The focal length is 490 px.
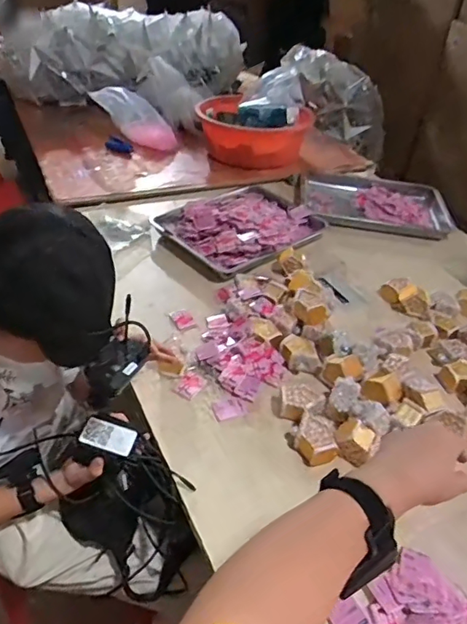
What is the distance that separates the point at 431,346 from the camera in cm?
109.3

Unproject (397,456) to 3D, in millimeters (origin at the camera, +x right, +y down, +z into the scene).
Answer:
(156, 138, 462)

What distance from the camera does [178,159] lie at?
174.6 centimetres

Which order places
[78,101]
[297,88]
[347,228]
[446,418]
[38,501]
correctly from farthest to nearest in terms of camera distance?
[78,101], [297,88], [347,228], [446,418], [38,501]

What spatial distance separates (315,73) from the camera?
2215 mm

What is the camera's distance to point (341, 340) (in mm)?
1037

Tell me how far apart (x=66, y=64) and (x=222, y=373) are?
166.8 centimetres

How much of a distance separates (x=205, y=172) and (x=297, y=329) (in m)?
0.84

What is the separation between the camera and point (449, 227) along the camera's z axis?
5.166 ft

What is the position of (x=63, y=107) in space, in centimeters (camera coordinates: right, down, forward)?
(-75.6, -91.0, 216.5)

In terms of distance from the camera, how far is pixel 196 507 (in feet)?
2.54

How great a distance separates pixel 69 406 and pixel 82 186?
0.79 metres

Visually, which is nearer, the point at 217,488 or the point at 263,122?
the point at 217,488

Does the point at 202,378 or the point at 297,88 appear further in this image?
the point at 297,88

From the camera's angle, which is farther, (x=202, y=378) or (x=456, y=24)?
(x=456, y=24)

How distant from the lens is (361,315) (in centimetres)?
119.4

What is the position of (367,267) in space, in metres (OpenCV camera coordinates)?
(0.390, -0.130, 1.419)

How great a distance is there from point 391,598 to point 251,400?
0.40m

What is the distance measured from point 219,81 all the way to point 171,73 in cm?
35.4

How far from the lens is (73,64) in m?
2.00

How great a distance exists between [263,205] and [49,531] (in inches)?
40.45

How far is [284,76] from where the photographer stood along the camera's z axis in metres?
1.85

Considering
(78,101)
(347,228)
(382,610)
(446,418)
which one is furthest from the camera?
(78,101)
